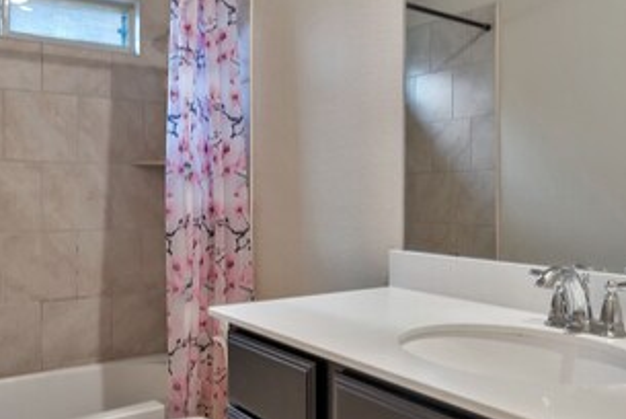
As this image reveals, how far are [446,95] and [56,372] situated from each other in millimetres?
2059

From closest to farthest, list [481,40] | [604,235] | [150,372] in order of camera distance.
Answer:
[604,235]
[481,40]
[150,372]

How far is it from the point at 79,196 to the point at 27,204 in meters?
0.22

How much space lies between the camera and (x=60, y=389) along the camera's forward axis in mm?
2550

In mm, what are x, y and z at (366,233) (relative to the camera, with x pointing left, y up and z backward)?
(-161, -71, -1766)

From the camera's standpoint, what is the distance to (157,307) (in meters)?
2.87

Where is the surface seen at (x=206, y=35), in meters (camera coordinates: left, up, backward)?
(0.41, 0.67, -2.24)

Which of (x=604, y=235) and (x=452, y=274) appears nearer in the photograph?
(x=604, y=235)

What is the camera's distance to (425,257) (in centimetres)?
155

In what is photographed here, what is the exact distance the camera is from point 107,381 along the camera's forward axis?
2.64m

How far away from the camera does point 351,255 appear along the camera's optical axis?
182cm

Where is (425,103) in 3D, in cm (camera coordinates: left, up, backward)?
(-31, 29, -158)

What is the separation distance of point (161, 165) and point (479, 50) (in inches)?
69.4

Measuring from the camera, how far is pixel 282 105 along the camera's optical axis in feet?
7.00

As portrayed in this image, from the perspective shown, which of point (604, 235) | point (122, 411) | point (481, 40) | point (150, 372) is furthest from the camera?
point (150, 372)

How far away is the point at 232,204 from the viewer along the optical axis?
2267mm

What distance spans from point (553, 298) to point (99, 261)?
2141 mm

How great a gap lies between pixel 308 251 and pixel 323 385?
0.98 meters

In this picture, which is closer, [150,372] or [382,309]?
[382,309]

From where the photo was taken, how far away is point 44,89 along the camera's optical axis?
2.56 metres

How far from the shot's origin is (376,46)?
170 cm

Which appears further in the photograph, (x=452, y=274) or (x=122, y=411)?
(x=122, y=411)

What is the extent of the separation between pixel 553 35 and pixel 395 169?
1.78 feet
